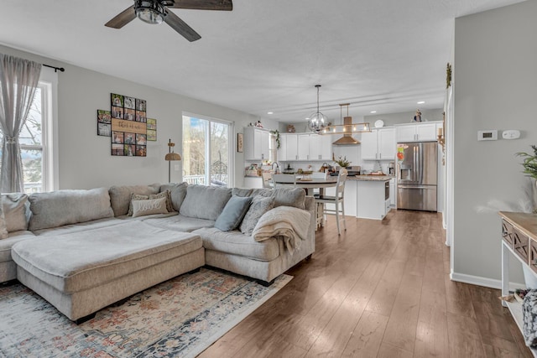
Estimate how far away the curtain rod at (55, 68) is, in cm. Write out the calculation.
Edges: (42, 65), (65, 69)
Actual span: about 30.7 cm
Span in pixels = sqrt((65 - 42)^2 + (69 - 65)^2) = 23 px
Focal length: about 270 px
Distance = focal length * actual span / span in pixels = 270 * 30.7 / 23 = 360.4 cm
